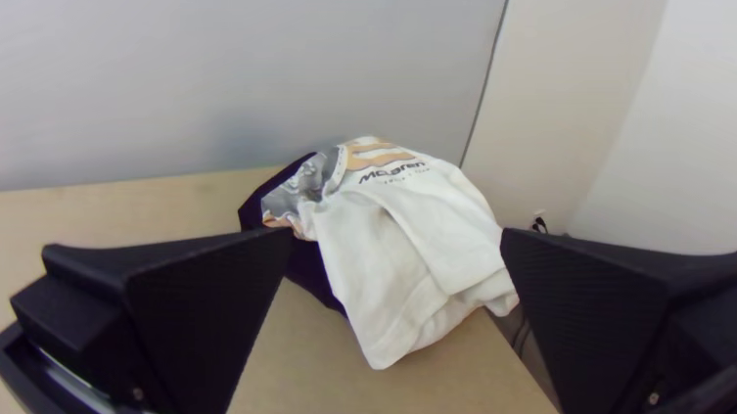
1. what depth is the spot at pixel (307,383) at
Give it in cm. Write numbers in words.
Thirty centimetres.
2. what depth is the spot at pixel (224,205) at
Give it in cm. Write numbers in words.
Forty-seven centimetres.
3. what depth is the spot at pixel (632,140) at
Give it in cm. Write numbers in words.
One hundred eleven centimetres.
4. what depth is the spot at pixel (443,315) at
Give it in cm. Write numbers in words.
Thirty centimetres.
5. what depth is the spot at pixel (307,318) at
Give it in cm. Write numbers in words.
Thirty-six centimetres.
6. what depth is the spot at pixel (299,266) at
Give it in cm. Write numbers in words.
Thirty-five centimetres.
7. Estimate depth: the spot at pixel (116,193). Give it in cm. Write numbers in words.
Forty-four centimetres.
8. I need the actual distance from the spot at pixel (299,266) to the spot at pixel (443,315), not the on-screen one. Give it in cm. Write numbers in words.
Fifteen centimetres.
